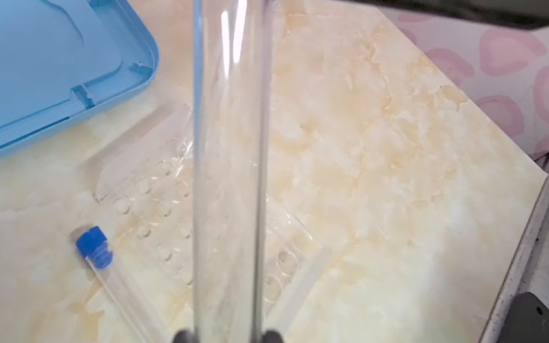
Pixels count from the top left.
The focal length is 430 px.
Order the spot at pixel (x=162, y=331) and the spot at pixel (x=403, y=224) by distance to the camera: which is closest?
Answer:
spot at pixel (x=162, y=331)
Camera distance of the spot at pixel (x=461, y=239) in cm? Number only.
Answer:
40.0
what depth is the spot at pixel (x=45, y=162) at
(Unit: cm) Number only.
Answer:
26.3
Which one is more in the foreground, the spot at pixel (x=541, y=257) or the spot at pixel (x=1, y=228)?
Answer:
spot at pixel (x=1, y=228)
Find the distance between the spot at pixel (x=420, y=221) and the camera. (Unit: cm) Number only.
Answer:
38.8
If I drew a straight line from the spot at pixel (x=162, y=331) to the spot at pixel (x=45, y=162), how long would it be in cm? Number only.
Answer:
12.0
